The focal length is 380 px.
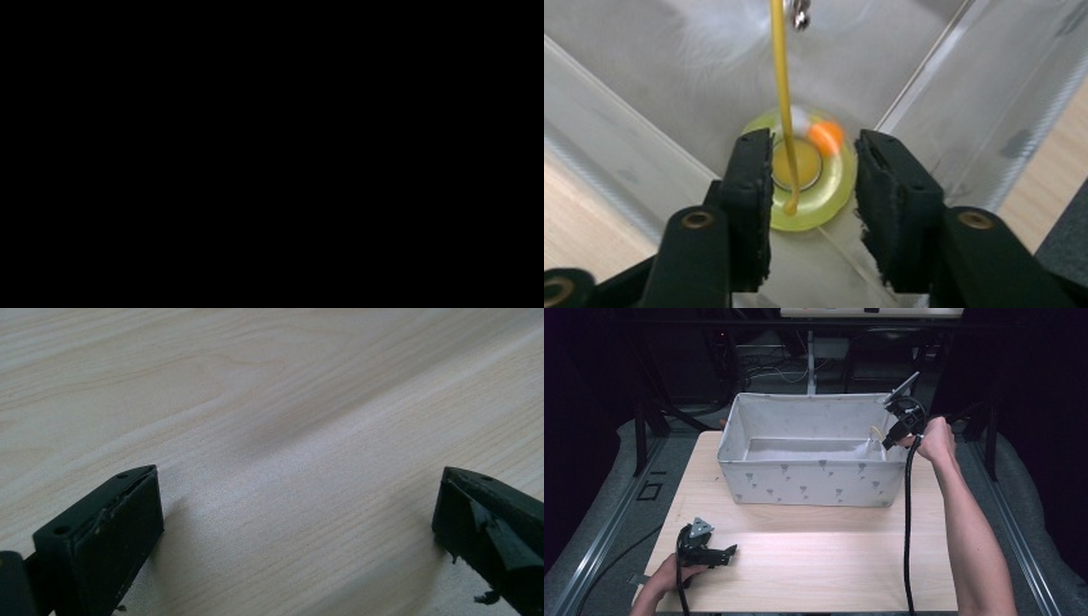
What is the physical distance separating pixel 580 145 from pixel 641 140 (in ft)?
0.407

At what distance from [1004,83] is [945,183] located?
0.173ft

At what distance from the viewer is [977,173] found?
0.456ft

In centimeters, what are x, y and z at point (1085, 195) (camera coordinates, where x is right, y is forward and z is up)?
(66.7, 99.6, -10.1)

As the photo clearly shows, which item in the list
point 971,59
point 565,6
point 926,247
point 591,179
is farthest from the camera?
point 565,6

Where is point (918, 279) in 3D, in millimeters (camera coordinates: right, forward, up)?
(23, 88, -28)

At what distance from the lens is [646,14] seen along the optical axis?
30.1 cm

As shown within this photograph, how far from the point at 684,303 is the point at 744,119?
0.261 metres

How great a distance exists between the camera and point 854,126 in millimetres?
312

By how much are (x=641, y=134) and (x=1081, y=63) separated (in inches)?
10.05

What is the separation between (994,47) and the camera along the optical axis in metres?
0.215

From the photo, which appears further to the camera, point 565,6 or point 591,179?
point 565,6

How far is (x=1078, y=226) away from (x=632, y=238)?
1065mm

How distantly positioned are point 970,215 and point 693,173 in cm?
24.6

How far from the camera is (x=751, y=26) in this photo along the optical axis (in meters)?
0.307

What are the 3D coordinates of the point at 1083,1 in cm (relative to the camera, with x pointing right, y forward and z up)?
(10.3, 15.1, 6.0)

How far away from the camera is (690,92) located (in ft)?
0.994

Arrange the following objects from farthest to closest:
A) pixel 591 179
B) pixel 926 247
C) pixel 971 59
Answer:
pixel 971 59 → pixel 591 179 → pixel 926 247

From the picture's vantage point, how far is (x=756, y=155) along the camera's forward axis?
9.4 centimetres

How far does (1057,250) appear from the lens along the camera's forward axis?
0.993m

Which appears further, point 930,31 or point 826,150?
point 930,31

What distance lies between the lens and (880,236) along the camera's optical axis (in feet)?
0.308
